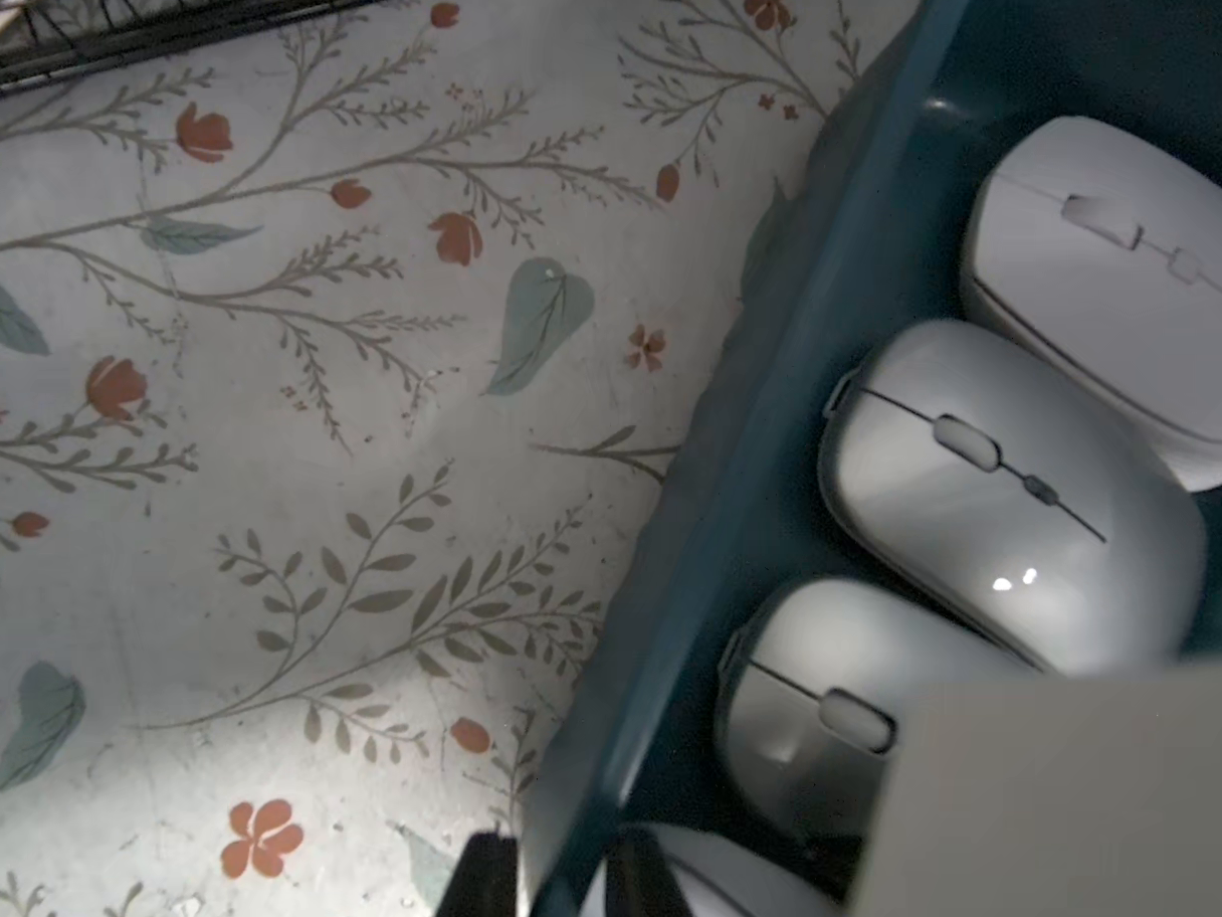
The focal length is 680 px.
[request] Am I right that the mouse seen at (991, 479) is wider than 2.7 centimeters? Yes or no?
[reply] yes
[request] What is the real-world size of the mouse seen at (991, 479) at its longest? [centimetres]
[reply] 8.3
